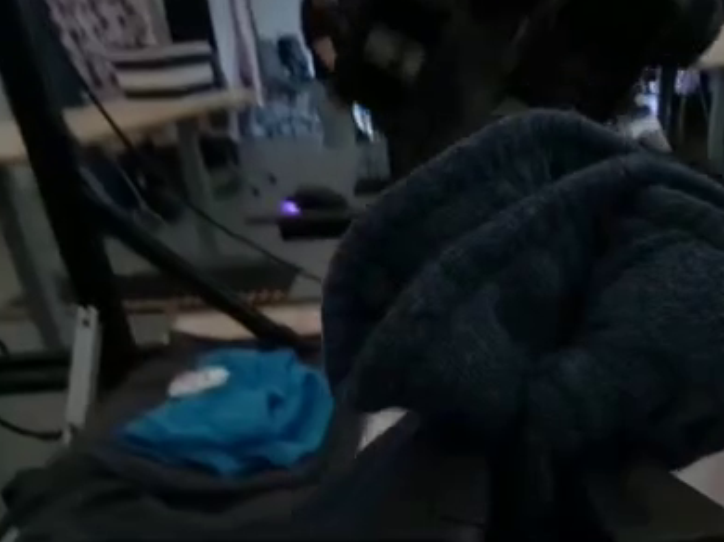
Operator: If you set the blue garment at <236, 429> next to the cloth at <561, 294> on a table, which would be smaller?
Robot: the cloth
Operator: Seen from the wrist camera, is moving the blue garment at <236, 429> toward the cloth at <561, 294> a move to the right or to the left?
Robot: right
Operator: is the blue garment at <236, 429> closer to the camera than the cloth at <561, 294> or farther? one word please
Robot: farther
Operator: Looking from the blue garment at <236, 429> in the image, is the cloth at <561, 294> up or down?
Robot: up
